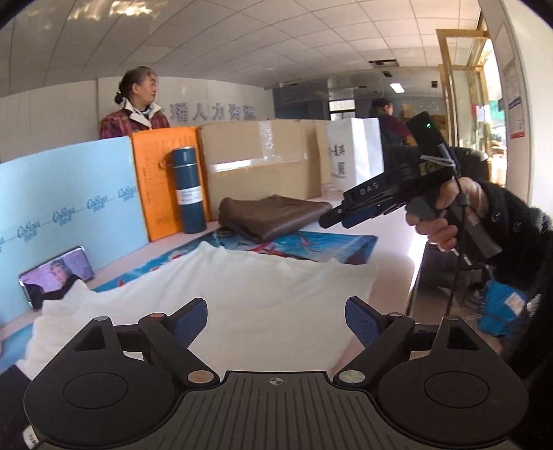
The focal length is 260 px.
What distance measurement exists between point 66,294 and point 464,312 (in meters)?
1.620

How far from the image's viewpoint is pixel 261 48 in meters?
2.986

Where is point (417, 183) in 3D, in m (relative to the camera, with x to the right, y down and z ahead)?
(0.133, -0.054, 0.219)

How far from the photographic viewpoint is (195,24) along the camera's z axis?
200.4cm

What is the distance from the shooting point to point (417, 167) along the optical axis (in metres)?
0.212

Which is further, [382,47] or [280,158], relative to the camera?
[382,47]

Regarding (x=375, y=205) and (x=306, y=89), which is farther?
(x=306, y=89)

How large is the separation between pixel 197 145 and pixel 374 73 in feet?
16.743

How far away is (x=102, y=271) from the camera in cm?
44.5

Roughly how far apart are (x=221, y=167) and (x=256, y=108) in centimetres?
499.2

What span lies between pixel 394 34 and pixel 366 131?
127.84 inches

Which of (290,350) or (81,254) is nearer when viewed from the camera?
(290,350)

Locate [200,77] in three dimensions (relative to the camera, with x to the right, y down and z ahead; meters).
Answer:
(-1.356, -2.824, 3.724)

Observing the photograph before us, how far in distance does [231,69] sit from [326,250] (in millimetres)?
4407

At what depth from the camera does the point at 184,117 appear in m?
3.767

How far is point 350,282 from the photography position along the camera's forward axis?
1.074ft

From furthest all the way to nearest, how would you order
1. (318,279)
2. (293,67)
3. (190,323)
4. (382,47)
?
(293,67) → (382,47) → (318,279) → (190,323)

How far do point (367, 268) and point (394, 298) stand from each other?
80 mm

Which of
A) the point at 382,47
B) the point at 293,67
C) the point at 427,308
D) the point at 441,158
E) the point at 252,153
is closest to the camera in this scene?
the point at 441,158

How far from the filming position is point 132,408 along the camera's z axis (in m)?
0.043

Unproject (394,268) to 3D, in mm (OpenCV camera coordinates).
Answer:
(167, 42, 347)

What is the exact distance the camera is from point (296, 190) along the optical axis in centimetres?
83.7

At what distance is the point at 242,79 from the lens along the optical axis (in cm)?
425.0
